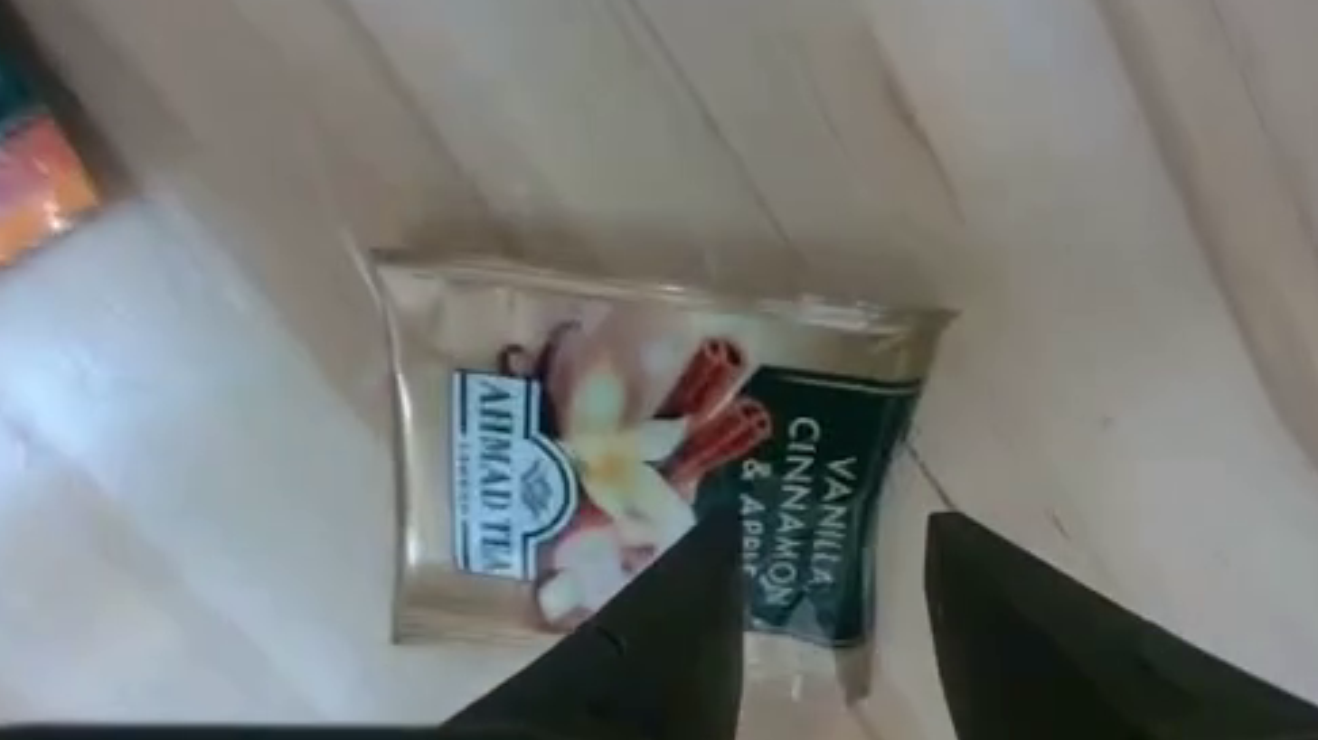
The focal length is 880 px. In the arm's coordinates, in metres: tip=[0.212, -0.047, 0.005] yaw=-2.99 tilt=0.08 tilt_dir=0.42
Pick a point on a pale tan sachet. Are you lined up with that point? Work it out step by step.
Pale tan sachet: at (654, 464)
Going straight down, the gripper lands at: (834, 483)
Offset right in the picture ~ -0.025 m
Offset up in the picture ~ 0.002 m
Picture right, in the arm's axes = (cos(yaw), sin(yaw)) = (cos(-2.99), sin(-2.99)) = (-0.989, -0.151)
Picture up, in the arm's axes = (-sin(yaw), cos(yaw)) = (0.151, -0.989)
Move = offset right * picture right + offset up * picture up = -0.025 * (-0.989, -0.151) + 0.002 * (0.151, -0.989) = (0.025, 0.002) m
Goal = tip + move = (0.212, -0.047) + (0.025, 0.002) = (0.237, -0.045) m
Distance to move = sqrt(0.025**2 + 0.002**2) = 0.025 m
Lined up (within 0.02 m)? 0.025 >= 0.02, so no
